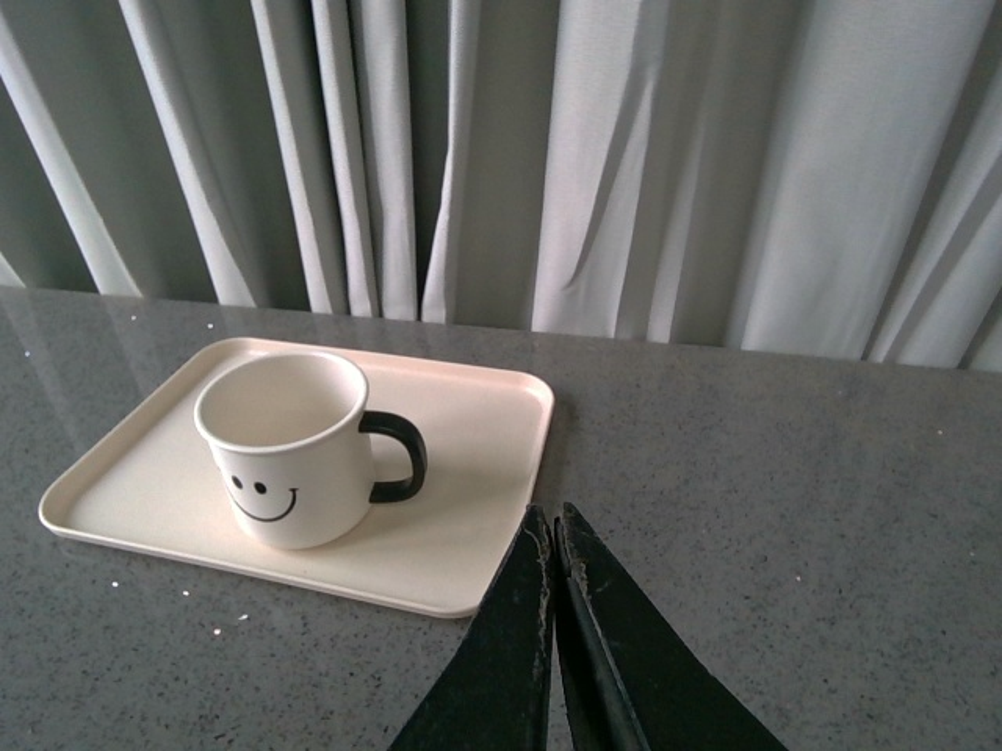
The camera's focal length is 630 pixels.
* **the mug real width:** 0.09 metres
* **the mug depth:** 0.40 metres
